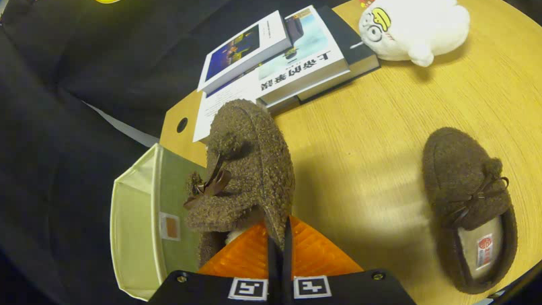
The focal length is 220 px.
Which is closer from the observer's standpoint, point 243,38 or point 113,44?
point 243,38

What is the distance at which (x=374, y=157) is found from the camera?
283 millimetres

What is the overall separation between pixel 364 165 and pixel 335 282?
0.246m

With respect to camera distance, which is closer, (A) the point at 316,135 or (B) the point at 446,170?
(B) the point at 446,170

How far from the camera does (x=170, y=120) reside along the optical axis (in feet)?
2.321

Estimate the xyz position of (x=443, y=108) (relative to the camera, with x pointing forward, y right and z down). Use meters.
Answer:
(0.237, 0.245, -0.066)

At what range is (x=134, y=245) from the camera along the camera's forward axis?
326mm

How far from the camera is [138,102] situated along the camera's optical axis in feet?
2.653

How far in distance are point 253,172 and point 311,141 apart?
0.227 m

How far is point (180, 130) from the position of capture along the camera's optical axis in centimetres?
63.1

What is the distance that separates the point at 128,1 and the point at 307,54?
62.2 cm

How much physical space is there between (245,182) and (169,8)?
0.686 meters

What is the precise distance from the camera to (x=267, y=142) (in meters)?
0.149

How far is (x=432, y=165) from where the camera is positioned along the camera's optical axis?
7.71 inches

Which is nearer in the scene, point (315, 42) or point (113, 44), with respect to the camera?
point (315, 42)

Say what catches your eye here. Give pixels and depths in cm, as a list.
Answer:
- open storage box (140, 225): 36.6 cm
- desk (382, 152): 27.8 cm

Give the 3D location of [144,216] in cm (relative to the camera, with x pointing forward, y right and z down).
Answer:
(38.6, -26.0, 15.7)

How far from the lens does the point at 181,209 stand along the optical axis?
0.272m
